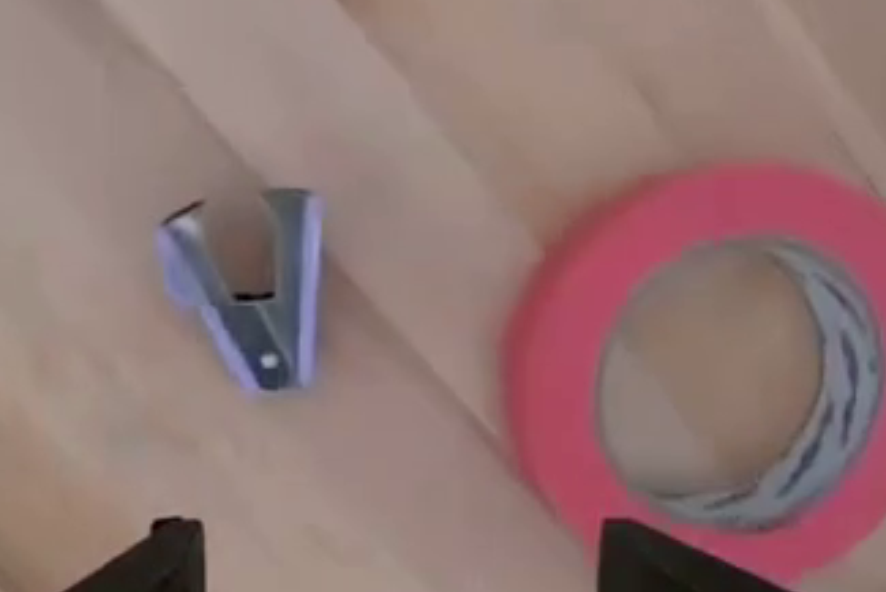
If the purple remover at x=265, y=350 slid into the red roll at x=731, y=361, which way would the red roll at x=731, y=361 get knocked from the camera's view, left or right?
right
Want the purple remover at x=265, y=350 closer to the image centre? Push it from which side, left or right?
left
